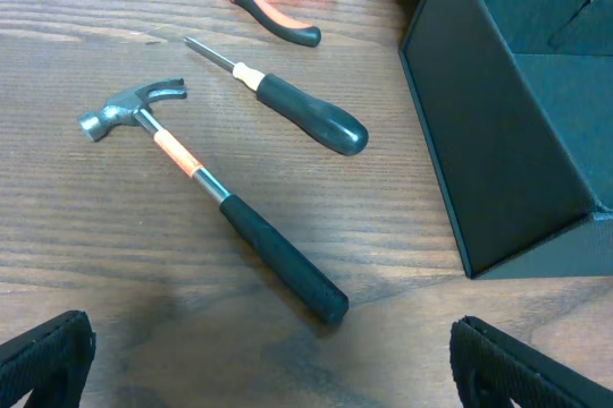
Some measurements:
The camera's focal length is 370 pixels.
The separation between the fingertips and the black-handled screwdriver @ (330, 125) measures 0.15m.
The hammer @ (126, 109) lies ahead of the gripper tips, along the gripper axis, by 0.15m.
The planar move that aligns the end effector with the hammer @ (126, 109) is 0.09m to the left and 0.03m up.
